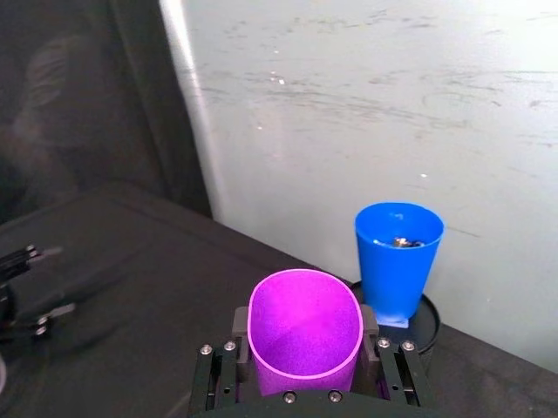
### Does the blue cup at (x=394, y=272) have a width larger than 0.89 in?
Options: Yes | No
Yes

